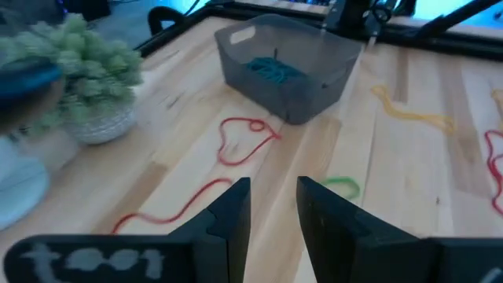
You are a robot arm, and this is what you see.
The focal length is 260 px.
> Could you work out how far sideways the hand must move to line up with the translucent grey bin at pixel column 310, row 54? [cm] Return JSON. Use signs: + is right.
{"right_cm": 8.6}
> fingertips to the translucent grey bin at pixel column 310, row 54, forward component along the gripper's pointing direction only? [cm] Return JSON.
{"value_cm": 36.5}
